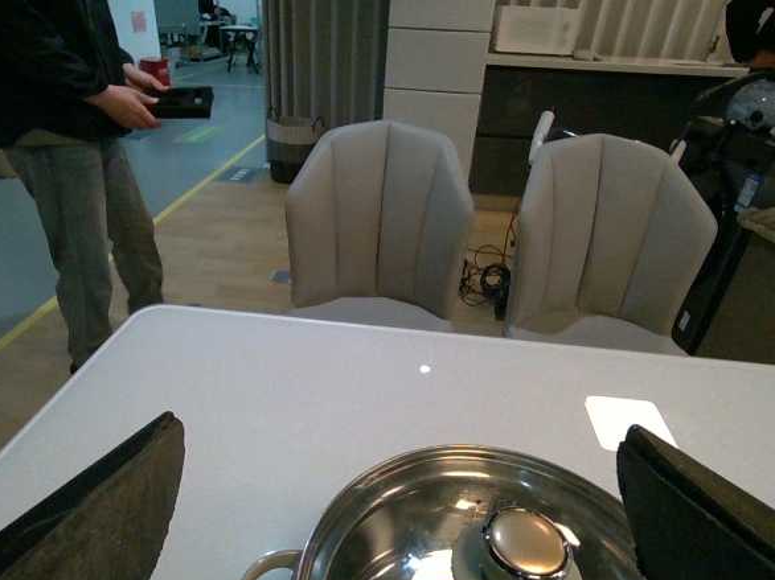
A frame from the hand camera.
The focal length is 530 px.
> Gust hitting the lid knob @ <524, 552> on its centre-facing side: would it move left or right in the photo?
Right
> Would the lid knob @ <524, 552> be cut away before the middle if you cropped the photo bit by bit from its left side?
No
